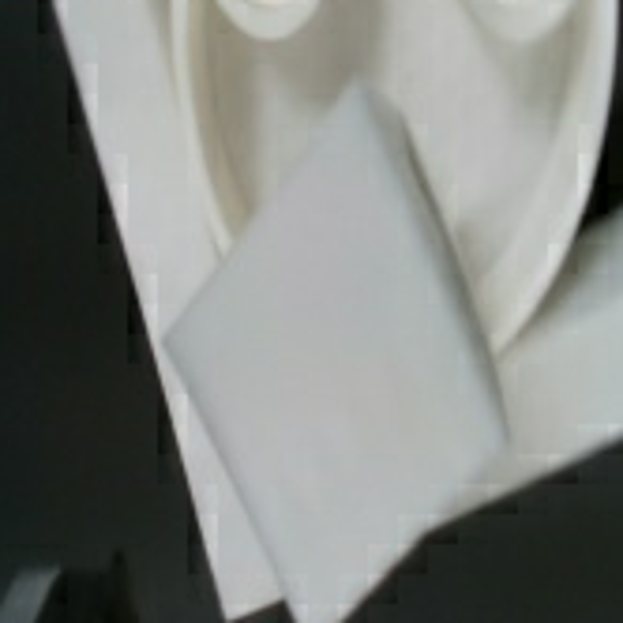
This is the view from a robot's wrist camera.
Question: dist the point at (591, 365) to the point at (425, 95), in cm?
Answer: about 5.8 cm

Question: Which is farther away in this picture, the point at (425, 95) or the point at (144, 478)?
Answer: the point at (144, 478)

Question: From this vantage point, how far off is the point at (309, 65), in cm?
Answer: about 15.9 cm

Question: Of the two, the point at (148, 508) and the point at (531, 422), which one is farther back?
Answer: the point at (148, 508)

